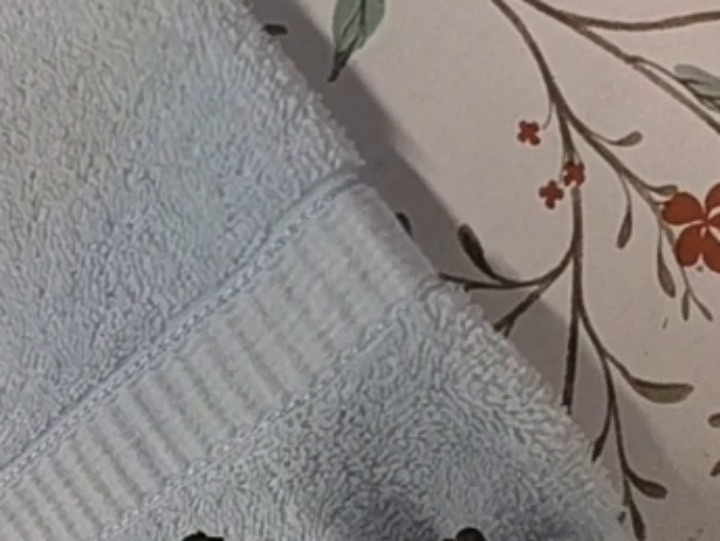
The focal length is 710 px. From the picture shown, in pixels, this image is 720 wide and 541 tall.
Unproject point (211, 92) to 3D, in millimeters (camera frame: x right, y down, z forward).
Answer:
(-26, -31, 120)

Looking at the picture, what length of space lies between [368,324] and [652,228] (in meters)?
0.050

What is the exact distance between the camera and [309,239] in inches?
4.68

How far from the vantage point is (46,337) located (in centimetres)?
12.7

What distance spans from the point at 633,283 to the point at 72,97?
0.106m

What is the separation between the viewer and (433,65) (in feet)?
0.382

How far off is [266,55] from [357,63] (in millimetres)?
16

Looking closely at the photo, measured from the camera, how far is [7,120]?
0.127m

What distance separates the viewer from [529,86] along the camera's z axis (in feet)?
0.374

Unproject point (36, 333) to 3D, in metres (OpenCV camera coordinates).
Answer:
(-0.062, 0.013, 0.127)

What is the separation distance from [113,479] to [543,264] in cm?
8.7

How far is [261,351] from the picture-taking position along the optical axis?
120 millimetres

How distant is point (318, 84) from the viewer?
120mm

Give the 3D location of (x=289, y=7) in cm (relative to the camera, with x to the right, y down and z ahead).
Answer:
(-1.2, -4.7, 12.0)

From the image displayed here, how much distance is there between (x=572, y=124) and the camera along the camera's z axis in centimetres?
11.3

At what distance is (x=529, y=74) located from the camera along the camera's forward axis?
0.373 ft

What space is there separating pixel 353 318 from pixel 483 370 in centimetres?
2.3

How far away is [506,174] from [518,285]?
0.018 meters
